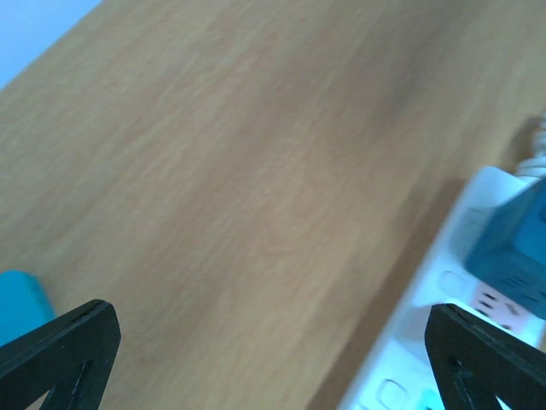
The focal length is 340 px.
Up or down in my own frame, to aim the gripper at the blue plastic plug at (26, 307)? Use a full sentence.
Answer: In the gripper's frame, the vertical direction toward the blue plastic plug at (26, 307) is down.
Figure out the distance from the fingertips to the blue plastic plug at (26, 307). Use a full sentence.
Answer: Measured at the fingertips, my distance to the blue plastic plug at (26, 307) is 25.3 cm.
